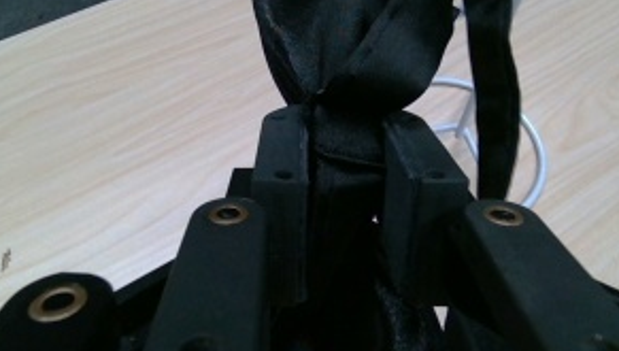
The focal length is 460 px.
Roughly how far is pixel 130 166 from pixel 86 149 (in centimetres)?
4.2

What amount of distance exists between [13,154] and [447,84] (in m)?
0.354

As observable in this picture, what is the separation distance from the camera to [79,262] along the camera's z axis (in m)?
0.316

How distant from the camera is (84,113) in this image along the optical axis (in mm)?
376

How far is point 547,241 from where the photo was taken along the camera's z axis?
0.231 ft

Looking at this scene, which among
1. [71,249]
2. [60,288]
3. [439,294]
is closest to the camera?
[60,288]

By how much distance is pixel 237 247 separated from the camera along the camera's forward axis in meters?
0.069

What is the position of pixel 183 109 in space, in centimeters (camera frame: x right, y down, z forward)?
(-10.4, -5.5, 37.8)

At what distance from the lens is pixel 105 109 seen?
14.91 inches

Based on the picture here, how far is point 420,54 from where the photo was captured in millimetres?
103

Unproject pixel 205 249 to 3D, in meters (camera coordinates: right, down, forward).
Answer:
(-0.015, 0.011, 0.068)

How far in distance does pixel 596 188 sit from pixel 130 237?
0.338 metres

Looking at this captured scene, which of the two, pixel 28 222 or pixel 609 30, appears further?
pixel 609 30

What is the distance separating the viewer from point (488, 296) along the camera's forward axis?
6.6 cm

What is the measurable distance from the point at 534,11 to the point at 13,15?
149.9 centimetres

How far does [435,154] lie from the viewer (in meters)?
0.091

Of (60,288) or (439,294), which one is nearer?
(60,288)
